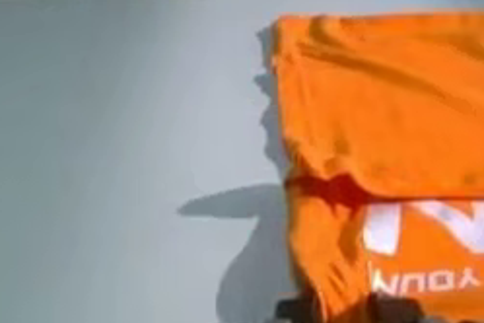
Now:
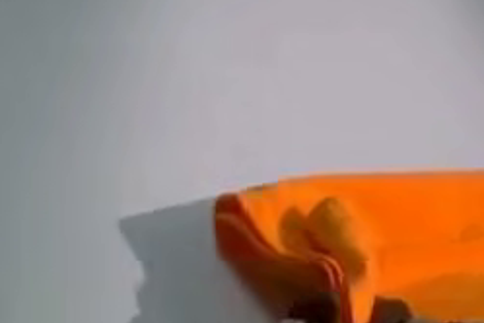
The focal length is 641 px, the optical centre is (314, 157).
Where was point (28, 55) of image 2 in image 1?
[53, 180]
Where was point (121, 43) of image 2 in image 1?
[147, 152]
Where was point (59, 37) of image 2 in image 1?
[83, 157]
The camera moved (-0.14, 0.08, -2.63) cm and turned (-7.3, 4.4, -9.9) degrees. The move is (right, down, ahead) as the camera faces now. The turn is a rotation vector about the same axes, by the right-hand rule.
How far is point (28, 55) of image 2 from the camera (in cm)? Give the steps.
Match in image 1: (53, 180)
Lens distortion: small
Without the rotation = (53, 180) rotated by (7.3, -4.4, 9.9) degrees = (-1, 46)
Parallax in x = -1 − 28 = -29 px
Pixels from centre = -1 − 314 = -315 px
Depth = (focal length × move right − pixels from centre × move ahead) ÷ parallax = (641 × (-0.14) − (-315) × (-2.63)) ÷ (-29) = (-89.74 − 828.45) ÷ (-29) = -918.19 ÷ (-29) = 31.7 cm
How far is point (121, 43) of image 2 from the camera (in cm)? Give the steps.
Match in image 1: (147, 152)
Lens distortion: small
Without the rotation = (147, 152) rotated by (7.3, -4.4, 9.9) degrees = (102, 35)
Parallax in x = 102 − 121 = -19 px
Pixels from centre = 102 − 314 = -212 px
Depth = (focal length × move right − pixels from centre × move ahead) ÷ parallax = (641 × (-0.14) − (-212) × (-2.63)) ÷ (-19) = (-89.74 − 557.56) ÷ (-19) = -647.3 ÷ (-19) = 34.1 cm
